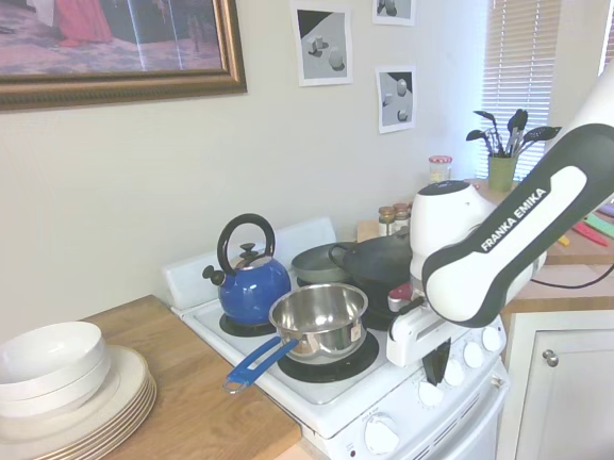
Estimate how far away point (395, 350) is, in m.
0.60
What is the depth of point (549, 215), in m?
0.38
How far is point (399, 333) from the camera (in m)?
0.59
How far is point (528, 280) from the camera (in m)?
0.49
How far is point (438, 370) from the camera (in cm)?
68.5
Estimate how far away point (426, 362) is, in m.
0.69
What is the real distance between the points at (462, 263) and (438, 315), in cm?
19.3
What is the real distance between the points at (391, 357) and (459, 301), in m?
0.20
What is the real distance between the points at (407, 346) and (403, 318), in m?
0.04
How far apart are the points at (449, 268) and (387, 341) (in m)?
0.20
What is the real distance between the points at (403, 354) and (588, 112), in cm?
37.2
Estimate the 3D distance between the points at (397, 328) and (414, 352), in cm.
5.3
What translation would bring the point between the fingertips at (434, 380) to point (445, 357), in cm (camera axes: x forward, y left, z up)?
-2.6, -1.1, 4.6
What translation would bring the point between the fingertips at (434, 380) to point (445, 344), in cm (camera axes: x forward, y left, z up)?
-3.9, -0.8, 7.0
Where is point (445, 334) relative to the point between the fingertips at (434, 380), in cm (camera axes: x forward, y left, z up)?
-6.3, -0.2, 9.0
